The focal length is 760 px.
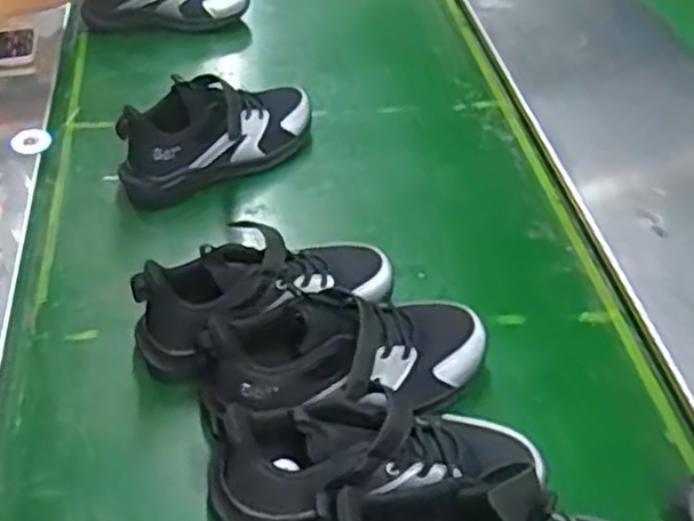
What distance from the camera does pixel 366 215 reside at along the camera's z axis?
0.824 m

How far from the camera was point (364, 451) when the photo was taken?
540 millimetres

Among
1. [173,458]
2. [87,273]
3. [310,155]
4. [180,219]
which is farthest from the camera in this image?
[310,155]

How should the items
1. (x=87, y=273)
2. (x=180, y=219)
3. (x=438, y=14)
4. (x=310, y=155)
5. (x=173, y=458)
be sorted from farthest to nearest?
(x=438, y=14), (x=310, y=155), (x=180, y=219), (x=87, y=273), (x=173, y=458)

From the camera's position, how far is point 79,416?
0.636 meters

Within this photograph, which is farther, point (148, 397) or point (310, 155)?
point (310, 155)

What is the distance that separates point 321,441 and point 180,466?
0.462ft

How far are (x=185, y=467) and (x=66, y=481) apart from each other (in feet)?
0.318

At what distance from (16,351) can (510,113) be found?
2.071 feet

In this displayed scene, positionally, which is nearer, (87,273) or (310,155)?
(87,273)

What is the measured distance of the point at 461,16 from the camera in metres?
1.113

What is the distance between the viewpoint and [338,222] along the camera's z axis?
813 mm

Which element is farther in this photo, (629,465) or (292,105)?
(292,105)

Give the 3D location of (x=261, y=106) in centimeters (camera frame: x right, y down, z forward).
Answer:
(-9.7, -17.3, 84.9)

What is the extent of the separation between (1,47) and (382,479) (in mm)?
761

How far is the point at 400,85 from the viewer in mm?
1023

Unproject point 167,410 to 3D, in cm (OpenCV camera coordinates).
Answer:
(-15.6, 13.0, 65.0)

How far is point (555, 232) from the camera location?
0.833 metres

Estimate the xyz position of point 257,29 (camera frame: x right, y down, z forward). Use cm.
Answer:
(-13.0, -33.6, 108.7)

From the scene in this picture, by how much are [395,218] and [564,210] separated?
17.4 centimetres

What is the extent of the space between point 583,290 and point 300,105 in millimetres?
351

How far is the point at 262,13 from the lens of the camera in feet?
3.691

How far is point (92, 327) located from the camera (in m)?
0.697
